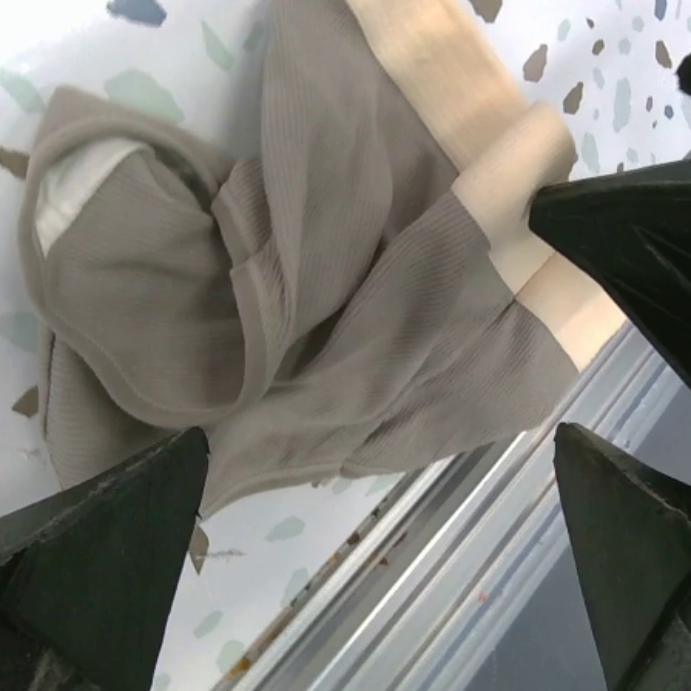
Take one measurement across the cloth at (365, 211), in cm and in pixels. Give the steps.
Real span: about 15.7 cm
Edges: (36, 305), (575, 152)
Span in the image = sqrt((575 - 36)^2 + (305 - 152)^2) = 560 px
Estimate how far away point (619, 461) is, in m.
0.11
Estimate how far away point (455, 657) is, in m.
0.31
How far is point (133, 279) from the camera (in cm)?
16.4
